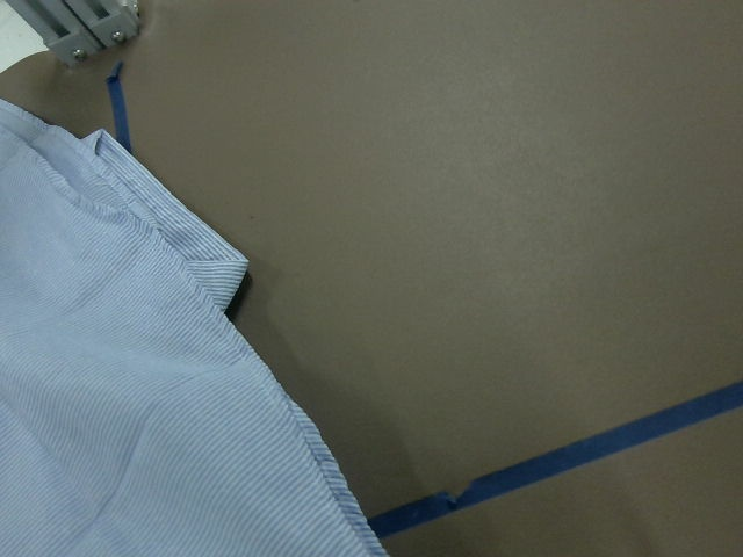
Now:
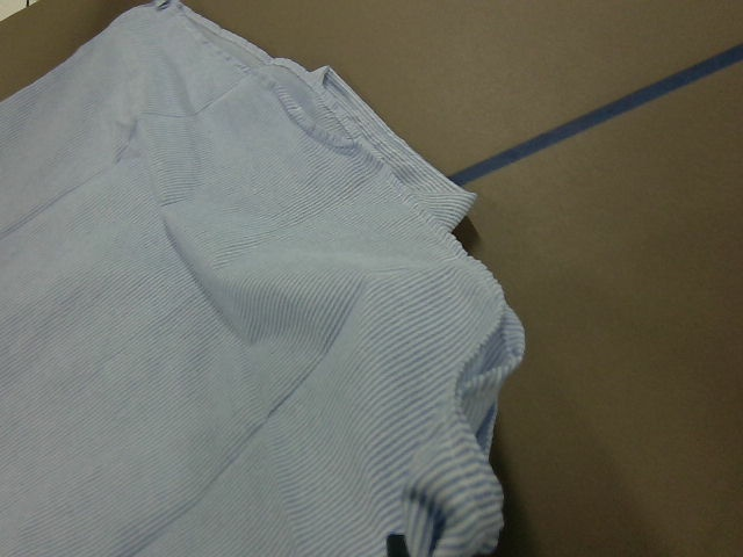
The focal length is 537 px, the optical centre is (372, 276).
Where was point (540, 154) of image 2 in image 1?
[605, 468]
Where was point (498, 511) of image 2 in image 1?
out of view
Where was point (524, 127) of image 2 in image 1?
[583, 418]
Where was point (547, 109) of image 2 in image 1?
[613, 395]
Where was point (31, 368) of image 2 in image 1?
out of view
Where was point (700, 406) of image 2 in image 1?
out of view
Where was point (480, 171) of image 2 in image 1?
[525, 480]
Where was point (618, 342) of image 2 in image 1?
out of view
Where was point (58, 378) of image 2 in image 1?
out of view
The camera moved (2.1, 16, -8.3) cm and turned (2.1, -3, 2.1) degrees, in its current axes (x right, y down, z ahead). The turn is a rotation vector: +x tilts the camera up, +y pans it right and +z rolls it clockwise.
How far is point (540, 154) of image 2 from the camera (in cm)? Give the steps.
Same point in image 1: (605, 468)
Lens distortion: small
Corrected for the turn = (605, 468) rotated by (-2.1, 3, -2.1) degrees = (650, 486)
Shift in y = 486 - 154 = 332 px
Pixels from centre = 486 - 276 = 210 px
Depth = (focal length * move down - pixels from centre * move ahead) / shift = (537 * 16 - 210 * (-8.3)) / 332 = (8592 - (-1743)) / 332 = 10335 / 332 = 31.1 cm
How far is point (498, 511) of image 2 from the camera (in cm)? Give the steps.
Same point in image 1: out of view, so can't triangulate
Depth ~ 15.3 cm
